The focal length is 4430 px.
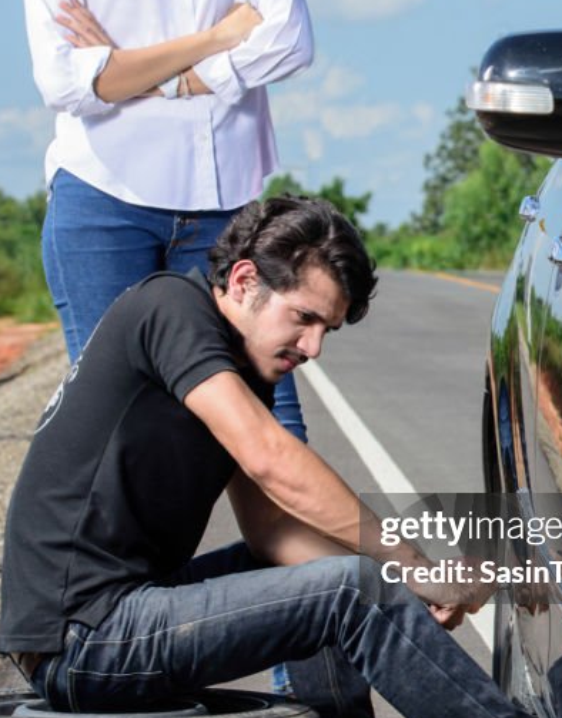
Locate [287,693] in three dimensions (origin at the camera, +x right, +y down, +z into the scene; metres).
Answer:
(0.01, 0.73, 9.74)

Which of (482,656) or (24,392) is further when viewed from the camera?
(24,392)

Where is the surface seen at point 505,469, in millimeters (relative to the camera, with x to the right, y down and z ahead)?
(465, 229, 9167)

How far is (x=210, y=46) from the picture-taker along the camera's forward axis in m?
10.3

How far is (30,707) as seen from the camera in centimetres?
937

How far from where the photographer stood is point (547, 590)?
7470 mm

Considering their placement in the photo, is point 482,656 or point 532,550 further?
point 482,656

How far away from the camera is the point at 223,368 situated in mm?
8959

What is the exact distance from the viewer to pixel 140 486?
30.1 ft

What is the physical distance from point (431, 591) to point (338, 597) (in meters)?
0.27

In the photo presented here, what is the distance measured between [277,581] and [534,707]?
0.60m

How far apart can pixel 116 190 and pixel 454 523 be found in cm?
110

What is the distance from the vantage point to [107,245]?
1027 centimetres

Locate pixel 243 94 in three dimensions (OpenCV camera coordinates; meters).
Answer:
(-0.09, -0.62, 10.43)

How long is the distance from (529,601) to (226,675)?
1.20 metres

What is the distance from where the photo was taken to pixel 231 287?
9.17 m

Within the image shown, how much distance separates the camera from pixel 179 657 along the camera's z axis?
901 cm

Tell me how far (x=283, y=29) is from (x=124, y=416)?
60.7 inches

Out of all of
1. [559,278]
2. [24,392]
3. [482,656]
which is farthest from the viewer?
[24,392]

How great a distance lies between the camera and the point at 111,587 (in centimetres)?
915

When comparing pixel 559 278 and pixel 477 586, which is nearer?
pixel 559 278

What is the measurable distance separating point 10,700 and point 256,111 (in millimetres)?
1821

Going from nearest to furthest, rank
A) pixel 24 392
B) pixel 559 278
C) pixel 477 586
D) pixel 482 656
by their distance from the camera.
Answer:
pixel 559 278, pixel 477 586, pixel 482 656, pixel 24 392
